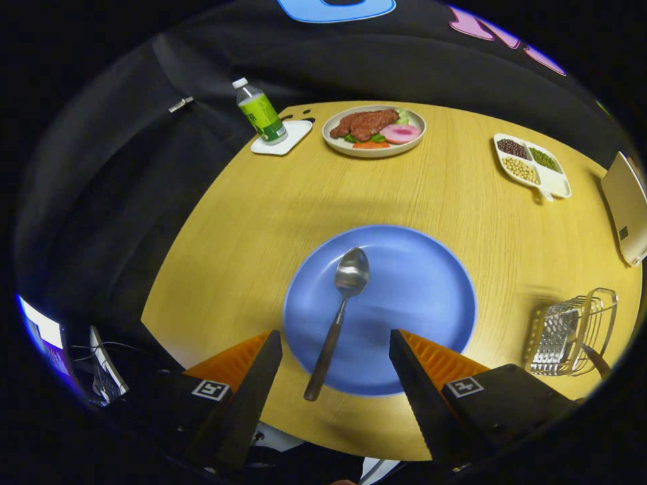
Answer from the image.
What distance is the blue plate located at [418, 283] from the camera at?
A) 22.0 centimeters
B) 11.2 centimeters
A
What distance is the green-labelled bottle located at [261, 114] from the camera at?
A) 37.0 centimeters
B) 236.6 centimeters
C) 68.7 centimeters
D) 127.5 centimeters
A
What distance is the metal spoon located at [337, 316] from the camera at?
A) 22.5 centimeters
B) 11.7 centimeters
A
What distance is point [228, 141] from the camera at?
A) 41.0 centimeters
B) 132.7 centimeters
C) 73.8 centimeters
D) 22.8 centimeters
C
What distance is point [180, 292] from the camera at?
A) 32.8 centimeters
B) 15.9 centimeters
A
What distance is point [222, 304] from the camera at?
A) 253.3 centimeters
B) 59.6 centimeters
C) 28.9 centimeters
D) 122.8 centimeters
C
